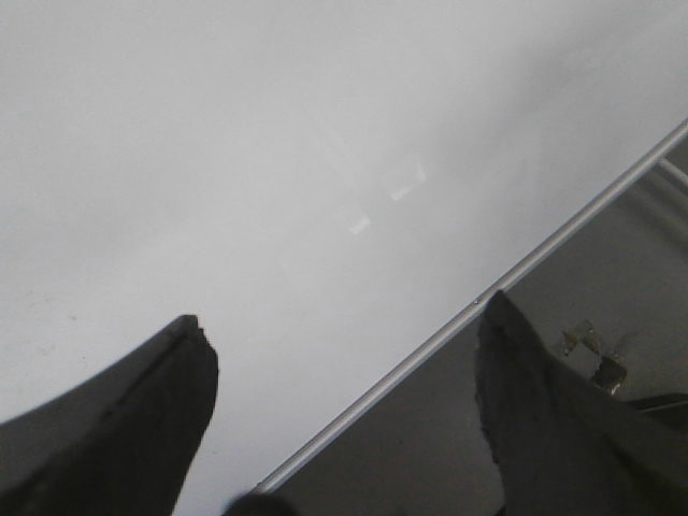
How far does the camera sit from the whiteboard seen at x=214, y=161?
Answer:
I'd say 31.8 centimeters.
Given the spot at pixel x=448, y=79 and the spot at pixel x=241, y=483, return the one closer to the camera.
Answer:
The spot at pixel x=448, y=79 is the nearer one.
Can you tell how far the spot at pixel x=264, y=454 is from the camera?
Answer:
It's about 43.1 centimeters away.
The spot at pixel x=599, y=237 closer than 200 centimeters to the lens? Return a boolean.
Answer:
true
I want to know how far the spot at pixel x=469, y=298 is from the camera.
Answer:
46.8 centimeters from the camera.
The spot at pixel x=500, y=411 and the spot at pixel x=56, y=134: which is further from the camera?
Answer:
The spot at pixel x=56, y=134 sits farther back.
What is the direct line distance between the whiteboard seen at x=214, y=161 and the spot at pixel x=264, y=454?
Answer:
I get 25.0 centimeters.
